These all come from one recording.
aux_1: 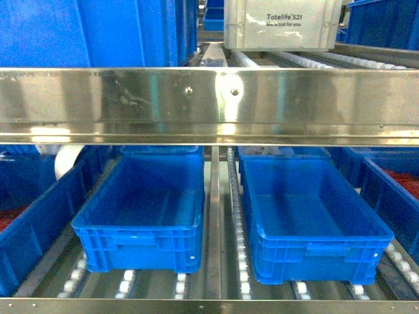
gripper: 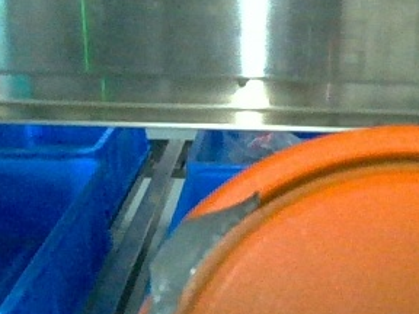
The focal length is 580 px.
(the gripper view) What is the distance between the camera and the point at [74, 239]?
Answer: About 86.1 cm from the camera.
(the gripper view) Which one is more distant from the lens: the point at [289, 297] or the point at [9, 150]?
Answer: It would be the point at [9, 150].
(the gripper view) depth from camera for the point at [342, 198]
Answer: Approximately 9.4 cm.
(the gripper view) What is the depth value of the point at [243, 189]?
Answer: I'd estimate 10.2 cm.
